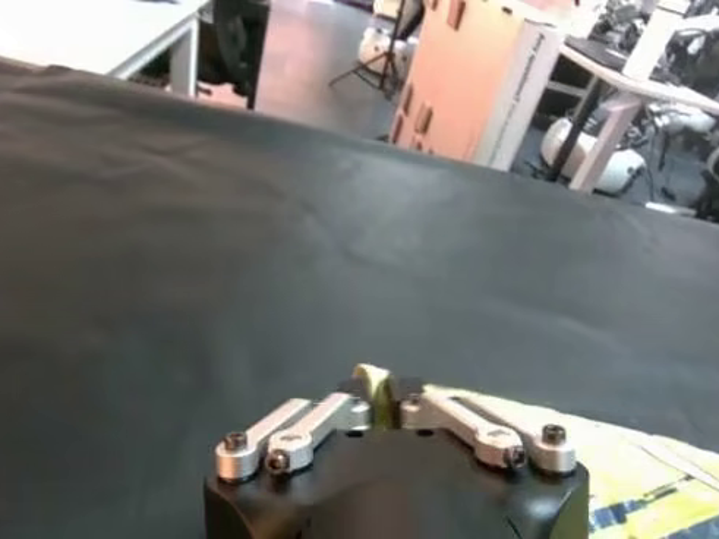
Q1. How far does the camera sit from pixel <191, 172> (m)?
A1. 0.37 m

Q2. What's the difference between how far pixel <324, 62> is and how far pixel <28, 459> is from the camera (m)?
A2. 3.37 m

Q3. I want to know how far pixel <418, 128> is from pixel <407, 145>. Answer in m.
A3. 0.11 m

Q4. Give me the range from the camera to pixel <418, 128>. Answer in m.
A4. 1.57 m

